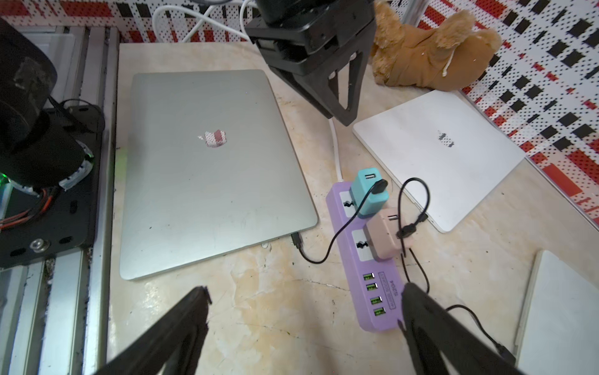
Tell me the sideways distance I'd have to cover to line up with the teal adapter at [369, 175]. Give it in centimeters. Looks like 7.6 centimeters to the right.
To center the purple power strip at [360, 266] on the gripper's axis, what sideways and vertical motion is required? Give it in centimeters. Move 6.5 centimeters to the right and 9.0 centimeters down.
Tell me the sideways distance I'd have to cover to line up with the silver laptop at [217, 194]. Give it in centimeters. Looks like 10.6 centimeters to the left.
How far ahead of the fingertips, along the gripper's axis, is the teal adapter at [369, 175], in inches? Roughly 6.1 inches.
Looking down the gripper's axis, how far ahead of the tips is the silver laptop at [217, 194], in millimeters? Looks like 167 millimeters.
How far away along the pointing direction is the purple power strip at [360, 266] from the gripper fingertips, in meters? Roughly 0.107 meters.
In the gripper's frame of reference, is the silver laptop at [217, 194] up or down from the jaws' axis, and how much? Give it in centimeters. In the end effector's frame, the vertical correction needed to align with the silver laptop at [217, 194] is 4.0 centimeters down.
